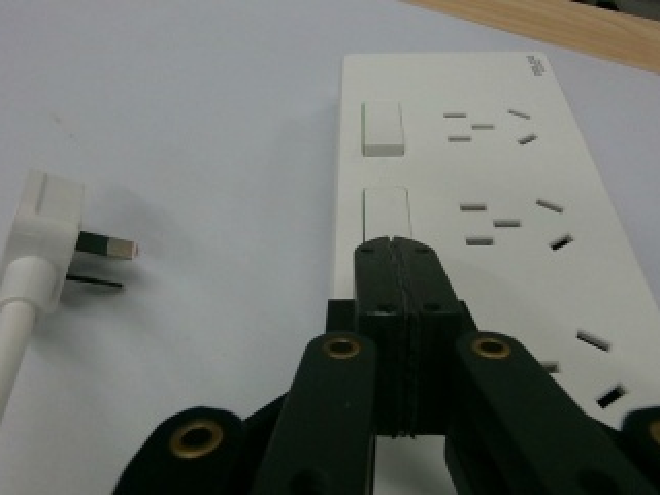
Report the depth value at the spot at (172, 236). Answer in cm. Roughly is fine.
17 cm

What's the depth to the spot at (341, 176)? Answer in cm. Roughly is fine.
15 cm

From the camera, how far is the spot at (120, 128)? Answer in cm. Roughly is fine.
21 cm

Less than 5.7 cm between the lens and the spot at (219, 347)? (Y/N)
N

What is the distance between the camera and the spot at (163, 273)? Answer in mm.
157 mm

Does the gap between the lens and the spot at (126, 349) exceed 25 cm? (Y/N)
N

